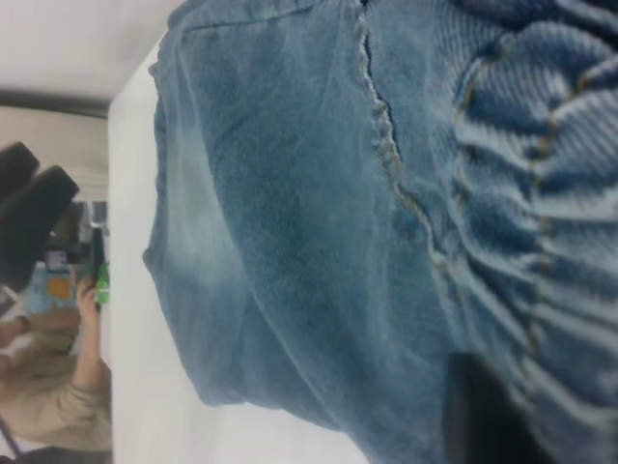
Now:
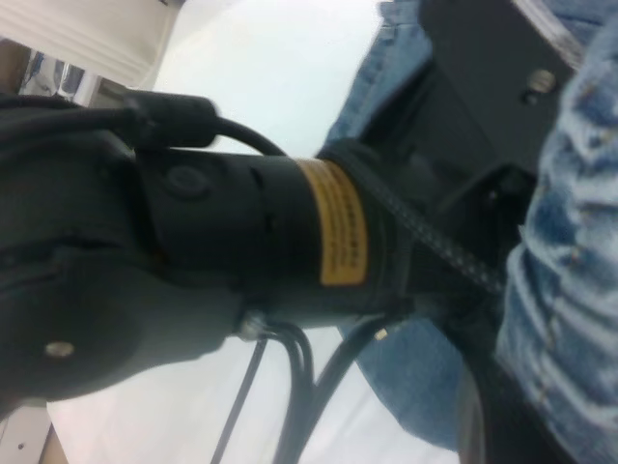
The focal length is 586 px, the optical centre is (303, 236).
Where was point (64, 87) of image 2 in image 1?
[93, 220]
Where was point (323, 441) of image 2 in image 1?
out of view
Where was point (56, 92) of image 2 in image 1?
[92, 226]
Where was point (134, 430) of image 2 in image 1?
out of view
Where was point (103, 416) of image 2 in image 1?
out of view
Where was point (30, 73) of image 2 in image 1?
[77, 219]
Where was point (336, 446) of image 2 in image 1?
out of view
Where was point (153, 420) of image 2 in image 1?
out of view
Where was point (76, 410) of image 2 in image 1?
out of view
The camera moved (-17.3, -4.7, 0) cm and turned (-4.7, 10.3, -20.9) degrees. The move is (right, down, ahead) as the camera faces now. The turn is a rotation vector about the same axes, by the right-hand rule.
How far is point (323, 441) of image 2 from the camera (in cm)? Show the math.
Same point in image 1: out of view, so can't triangulate
Depth by eye ≈ 37.5 cm
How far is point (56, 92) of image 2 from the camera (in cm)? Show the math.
Same point in image 1: (92, 226)
Lens distortion: small
Corrected for the turn = (92, 226) rotated by (4.7, -10.3, 20.9) degrees = (-8, 73)
Parallax in x = -8 - 56 = -64 px
Pixels from centre = -8 - 303 = -311 px
Depth = (focal length * move right - pixels from centre * move ahead) / parallax = (586 * (-17.3) - (-311) * 0) / (-64) = (-10137.8 - 0) / (-64) = -10137.8 / (-64) = 158.4 cm
